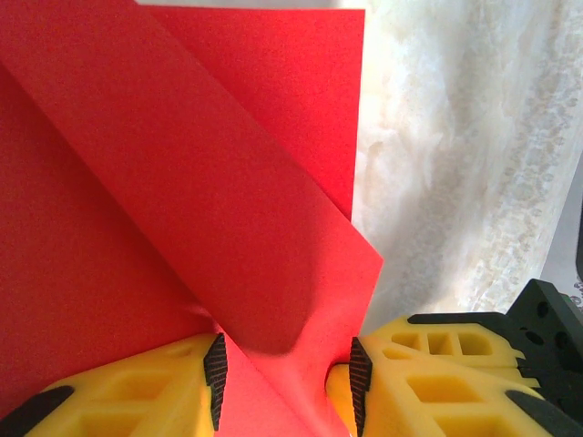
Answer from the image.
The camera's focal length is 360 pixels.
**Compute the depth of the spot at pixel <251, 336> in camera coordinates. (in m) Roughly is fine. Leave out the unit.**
0.09

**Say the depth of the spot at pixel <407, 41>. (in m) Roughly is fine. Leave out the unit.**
0.12

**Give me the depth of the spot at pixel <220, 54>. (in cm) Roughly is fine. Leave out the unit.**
7

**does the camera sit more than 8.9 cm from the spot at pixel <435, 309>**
yes

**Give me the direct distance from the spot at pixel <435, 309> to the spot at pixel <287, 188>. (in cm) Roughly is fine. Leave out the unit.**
17

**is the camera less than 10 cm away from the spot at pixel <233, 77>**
yes

